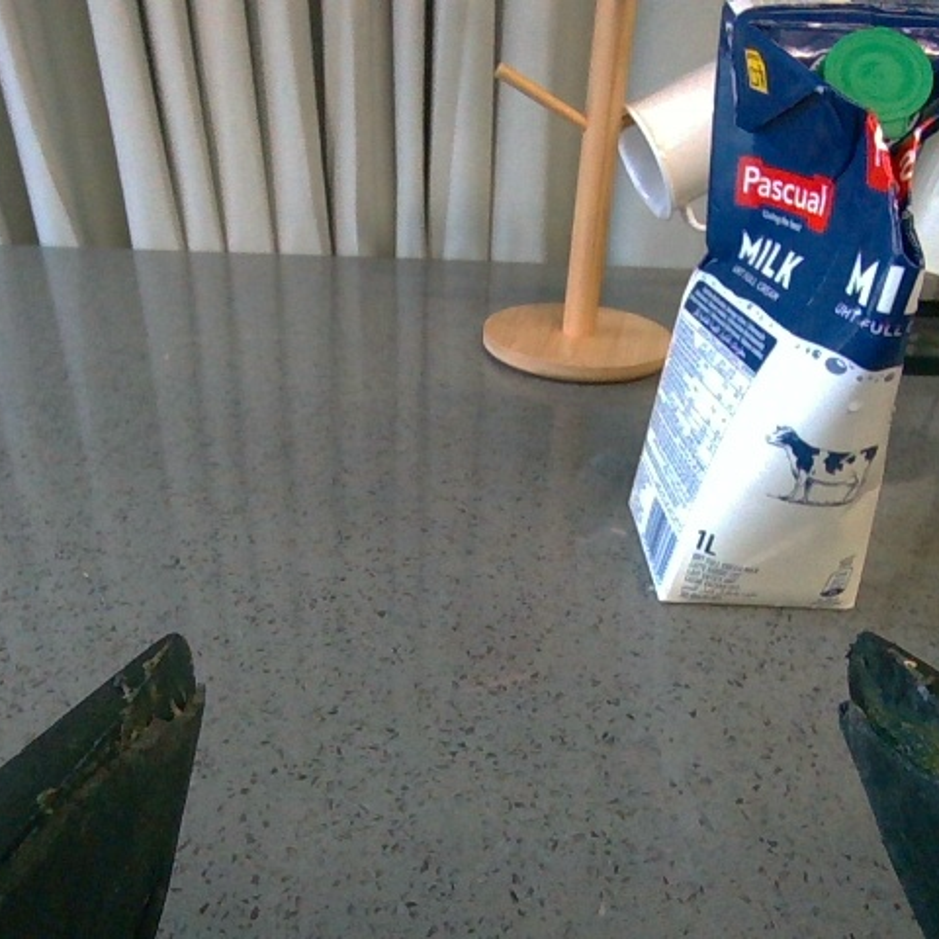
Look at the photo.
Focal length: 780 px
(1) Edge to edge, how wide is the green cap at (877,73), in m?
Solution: 0.030 metres
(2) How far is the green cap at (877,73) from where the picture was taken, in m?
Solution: 0.214 metres
